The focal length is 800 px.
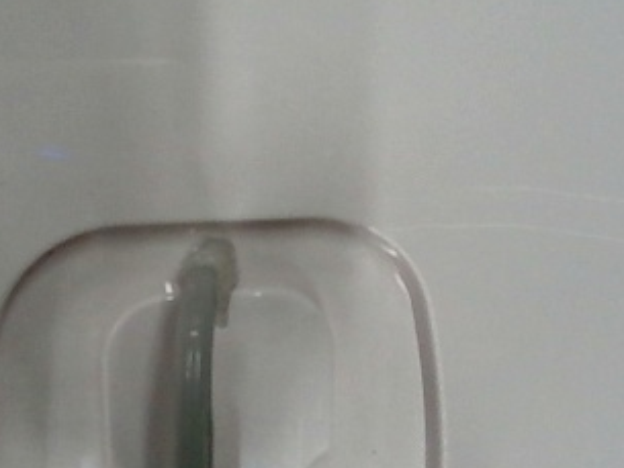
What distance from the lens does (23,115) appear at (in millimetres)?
188

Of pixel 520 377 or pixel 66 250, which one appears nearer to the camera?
pixel 66 250

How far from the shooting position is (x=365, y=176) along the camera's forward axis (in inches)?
8.37

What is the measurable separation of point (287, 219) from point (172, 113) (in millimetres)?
41

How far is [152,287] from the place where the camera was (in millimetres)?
202

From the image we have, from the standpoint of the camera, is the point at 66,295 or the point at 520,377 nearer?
the point at 66,295

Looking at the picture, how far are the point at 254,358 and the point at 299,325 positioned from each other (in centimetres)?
1.5

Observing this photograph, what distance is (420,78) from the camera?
8.29 inches

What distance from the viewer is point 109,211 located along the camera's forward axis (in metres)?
0.199

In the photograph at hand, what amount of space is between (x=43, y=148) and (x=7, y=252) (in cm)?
2.8

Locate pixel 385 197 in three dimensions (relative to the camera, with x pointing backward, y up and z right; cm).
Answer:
(-21.5, 1.0, 1.9)

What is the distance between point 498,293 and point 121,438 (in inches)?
4.32

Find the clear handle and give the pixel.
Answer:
(199, 352)

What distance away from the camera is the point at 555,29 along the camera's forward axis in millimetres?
214

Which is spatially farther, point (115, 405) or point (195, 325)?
point (115, 405)

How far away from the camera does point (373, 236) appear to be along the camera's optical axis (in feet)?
0.711

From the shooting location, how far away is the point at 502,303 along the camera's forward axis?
8.87 inches

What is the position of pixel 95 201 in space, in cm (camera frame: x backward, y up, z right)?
(-19.7, 0.8, -5.5)
